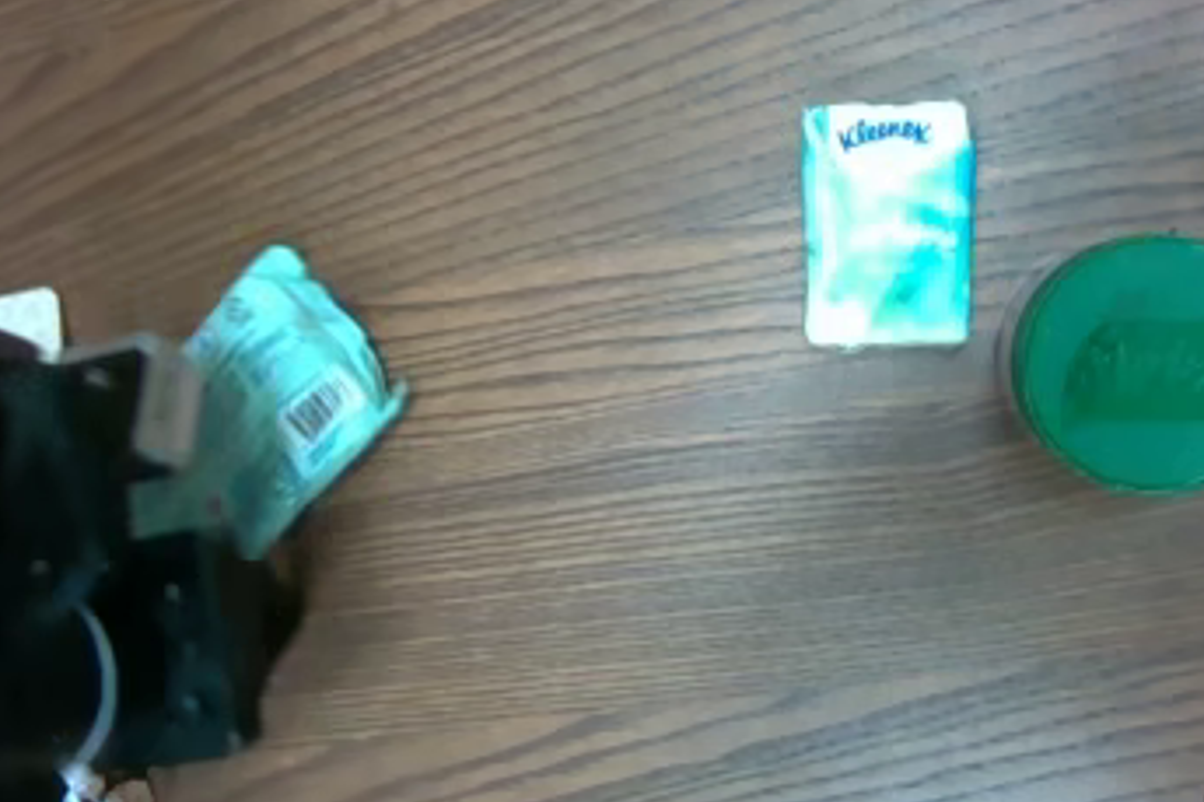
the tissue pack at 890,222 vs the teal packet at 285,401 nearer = tissue pack
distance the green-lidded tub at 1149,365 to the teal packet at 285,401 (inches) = 11.3
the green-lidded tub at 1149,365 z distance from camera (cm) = 28.3
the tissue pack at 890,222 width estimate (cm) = 5.1
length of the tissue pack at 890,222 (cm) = 7.4
